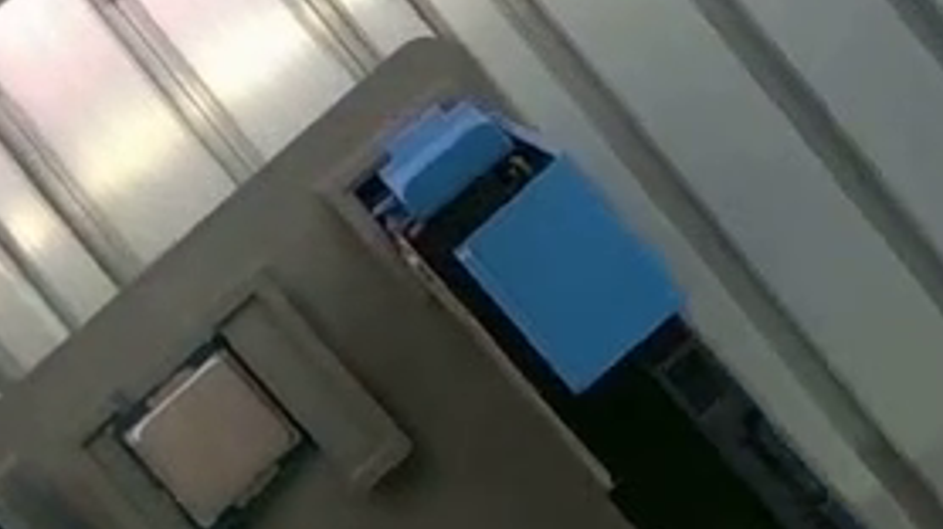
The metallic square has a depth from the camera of 32 centimeters.
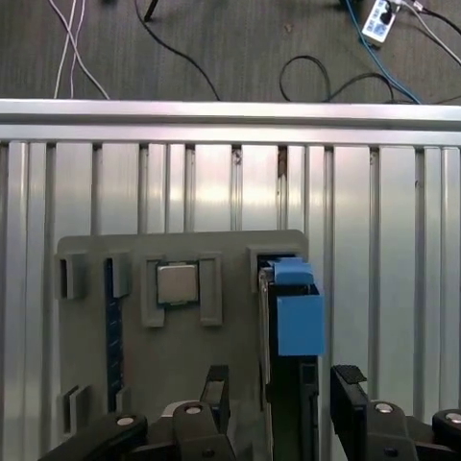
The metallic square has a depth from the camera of 31 centimeters.
